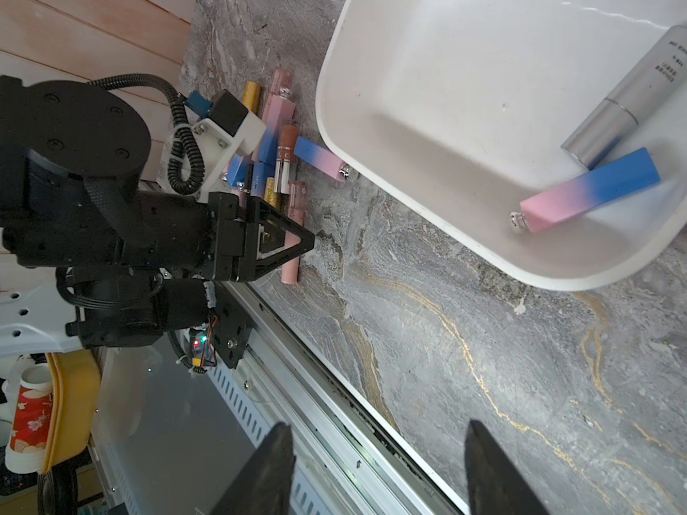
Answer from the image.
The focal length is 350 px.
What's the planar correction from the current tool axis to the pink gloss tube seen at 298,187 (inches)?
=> left by 3.6 / down by 1.0
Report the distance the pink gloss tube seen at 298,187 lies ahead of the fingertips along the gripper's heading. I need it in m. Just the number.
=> 0.291
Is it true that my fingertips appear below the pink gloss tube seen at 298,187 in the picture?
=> yes
